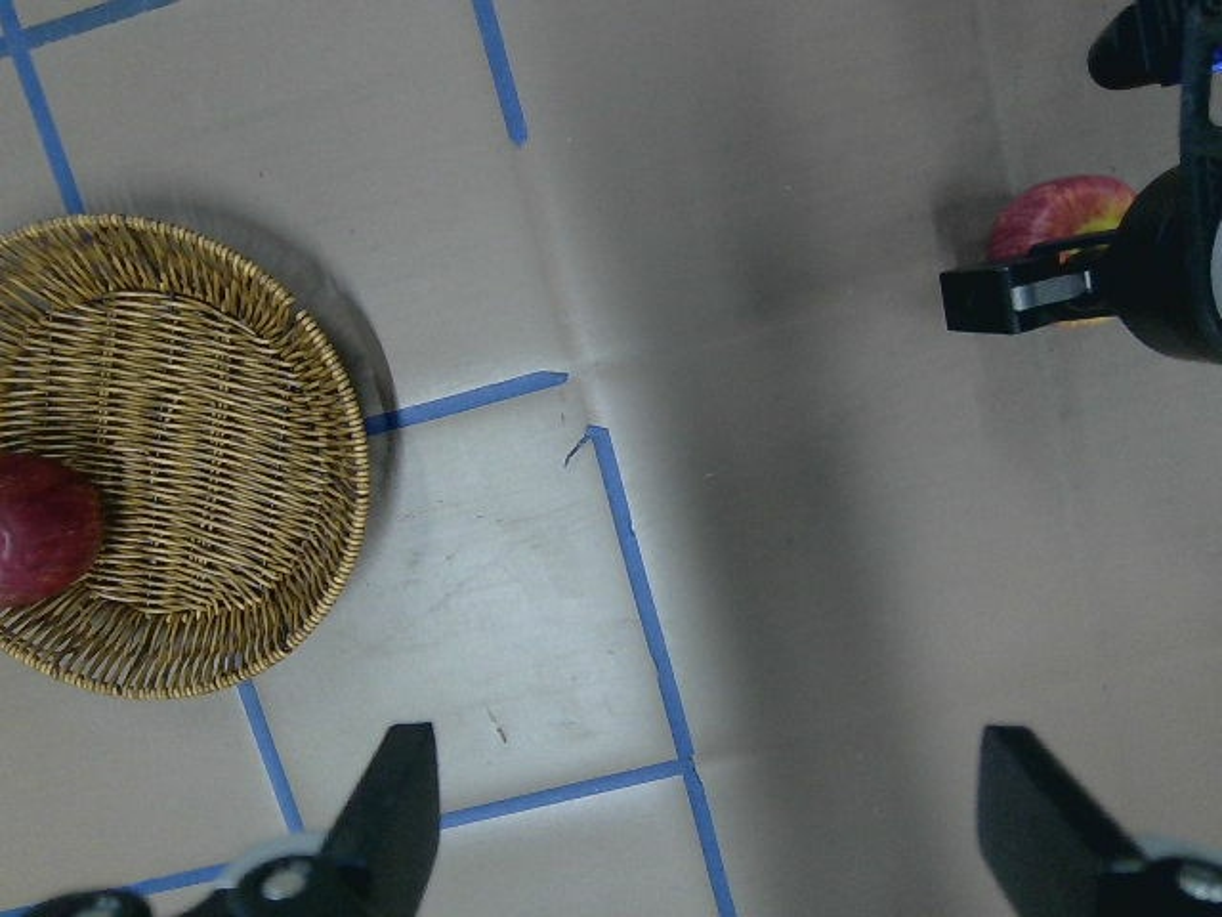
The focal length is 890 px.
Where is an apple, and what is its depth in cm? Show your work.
Location: (48, 501)
Endpoints: (51, 461), (51, 595)
Span in the image = 595 - 461 = 134 px
Physical span ≈ 6.9 cm
Distance from the camera = focal length · physical span / span in the image = 890 · 6.9 / 134 = 45.8 cm
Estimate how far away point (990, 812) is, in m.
0.13
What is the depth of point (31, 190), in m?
0.46
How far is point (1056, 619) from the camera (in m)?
0.51
